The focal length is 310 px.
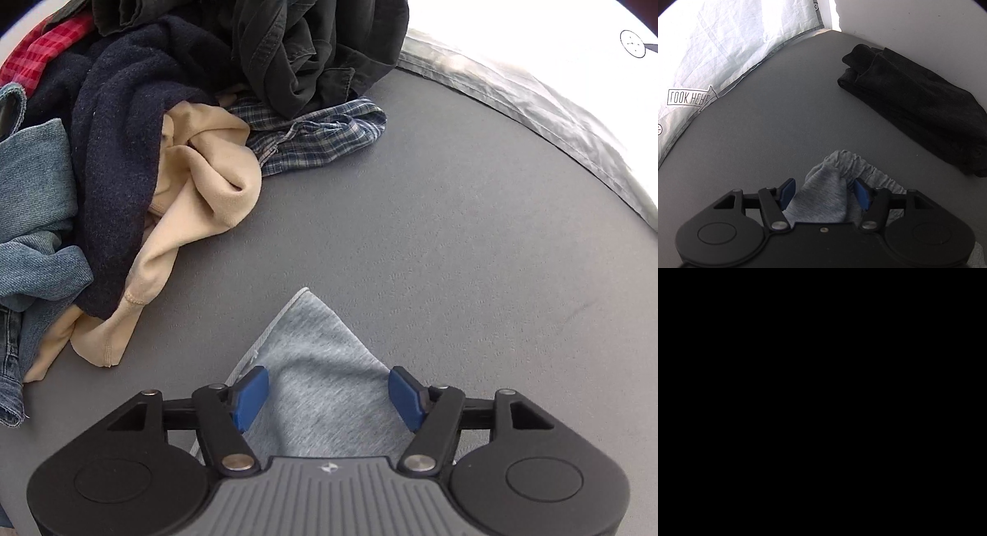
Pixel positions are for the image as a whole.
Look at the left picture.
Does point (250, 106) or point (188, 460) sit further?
point (250, 106)

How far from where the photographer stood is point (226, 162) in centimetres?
18.7

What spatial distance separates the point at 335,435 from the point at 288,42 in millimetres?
254

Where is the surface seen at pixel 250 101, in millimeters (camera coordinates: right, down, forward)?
(-67, -171, 215)

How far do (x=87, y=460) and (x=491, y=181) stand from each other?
0.898 ft

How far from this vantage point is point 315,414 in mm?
152

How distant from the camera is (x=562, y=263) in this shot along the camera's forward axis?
17.4 cm

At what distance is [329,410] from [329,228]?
115 mm

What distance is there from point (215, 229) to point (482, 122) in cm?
25.6

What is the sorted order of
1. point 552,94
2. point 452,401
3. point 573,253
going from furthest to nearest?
1. point 552,94
2. point 573,253
3. point 452,401

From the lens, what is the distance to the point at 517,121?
8.93 inches

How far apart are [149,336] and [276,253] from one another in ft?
0.35

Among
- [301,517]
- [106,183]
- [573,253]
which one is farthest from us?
[573,253]

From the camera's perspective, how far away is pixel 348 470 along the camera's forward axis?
5.8cm

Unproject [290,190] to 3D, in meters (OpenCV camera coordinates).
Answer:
(-0.028, -0.081, 0.213)

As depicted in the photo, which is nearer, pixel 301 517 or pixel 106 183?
pixel 301 517

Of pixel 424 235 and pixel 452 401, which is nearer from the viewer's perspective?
pixel 452 401

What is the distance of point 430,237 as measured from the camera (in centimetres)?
18.9

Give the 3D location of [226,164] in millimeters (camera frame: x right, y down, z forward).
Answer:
(-70, -93, 186)

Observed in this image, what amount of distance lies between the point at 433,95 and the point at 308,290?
9.49 inches

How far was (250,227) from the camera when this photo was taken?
0.21m

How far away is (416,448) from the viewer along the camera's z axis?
0.07 metres

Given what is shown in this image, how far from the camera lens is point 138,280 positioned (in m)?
0.15
